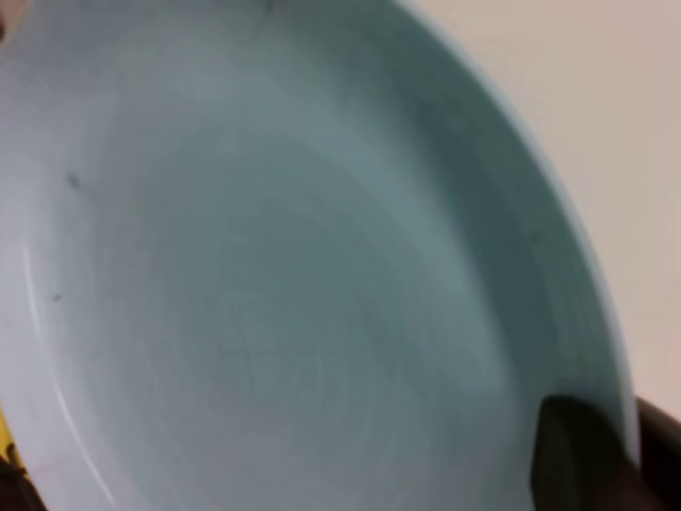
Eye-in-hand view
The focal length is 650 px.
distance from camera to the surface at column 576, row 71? ~269 millimetres
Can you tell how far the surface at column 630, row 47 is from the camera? ~259 millimetres
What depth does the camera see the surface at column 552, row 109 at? ~276 millimetres
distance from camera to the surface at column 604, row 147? ~270 millimetres
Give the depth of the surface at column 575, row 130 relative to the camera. ~274 millimetres
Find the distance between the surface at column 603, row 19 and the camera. ~261 millimetres
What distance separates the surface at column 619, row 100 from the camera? ~265 millimetres
